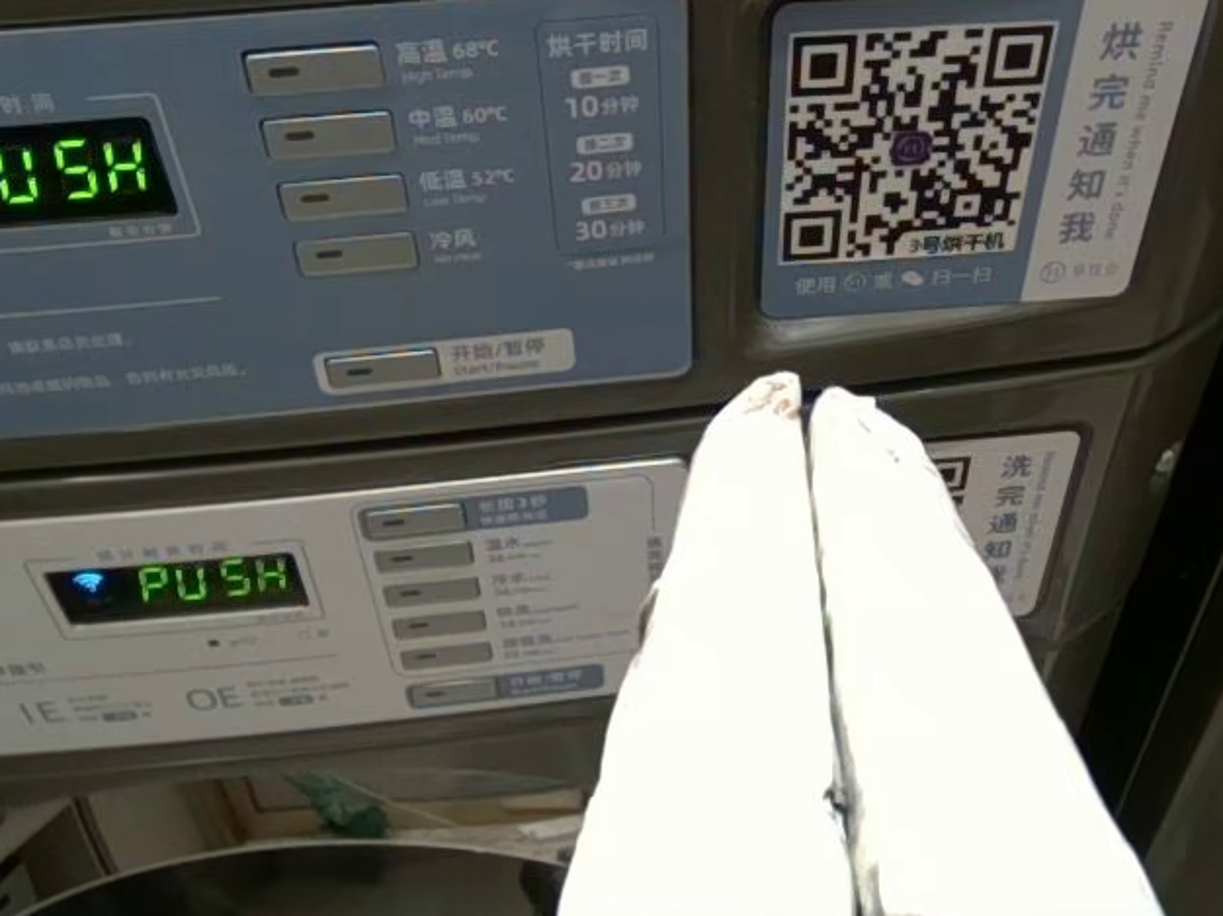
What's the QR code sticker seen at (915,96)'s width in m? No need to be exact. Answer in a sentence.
To fit around the QR code sticker seen at (915,96), the fingers should spread 0.06 m.

